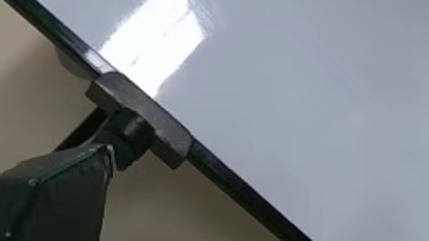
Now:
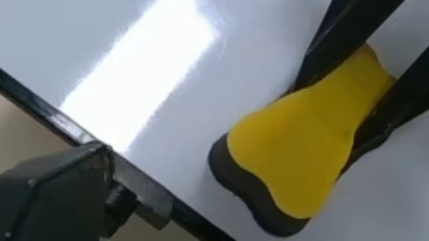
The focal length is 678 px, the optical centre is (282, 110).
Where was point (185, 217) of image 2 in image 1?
[201, 158]
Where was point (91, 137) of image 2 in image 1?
[113, 70]
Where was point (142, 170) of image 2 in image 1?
[163, 107]
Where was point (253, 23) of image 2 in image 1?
out of view
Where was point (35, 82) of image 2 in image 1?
[59, 9]
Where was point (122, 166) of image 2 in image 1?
[142, 101]
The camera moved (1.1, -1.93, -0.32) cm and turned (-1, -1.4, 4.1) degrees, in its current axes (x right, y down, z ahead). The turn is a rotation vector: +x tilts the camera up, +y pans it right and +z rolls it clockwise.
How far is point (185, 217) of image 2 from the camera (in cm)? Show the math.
In image 1: (201, 158)
Lens distortion: small
With the camera's turn undone = (201, 158) rotated by (1, 1.4, -4.1) degrees = (221, 151)
Disparity in y = 151 − 217 = -66 px
Pixels from centre = 151 − 110 = 41 px
Depth = (focal length × move down − pixels from centre × move ahead) ÷ disparity = (678 × (-1.93) − 41 × (-0.32)) ÷ (-66) = (-1308.54 − (-13.12)) ÷ (-66) = -1295.42 ÷ (-66) = 19.6 cm
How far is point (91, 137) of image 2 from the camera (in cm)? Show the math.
In image 1: (113, 70)
Lens distortion: small
With the camera's turn undone = (113, 70) rotated by (1, 1.4, -4.1) degrees = (127, 70)
Disparity in y = 70 − 137 = -67 px
Pixels from centre = 70 − 110 = -40 px
Depth = (focal length × move down − pixels from centre × move ahead) ÷ disparity = (678 × (-1.93) − (-40) × (-0.32)) ÷ (-67) = (-1308.54 − 12.8) ÷ (-67) = -1321.34 ÷ (-67) = 19.7 cm
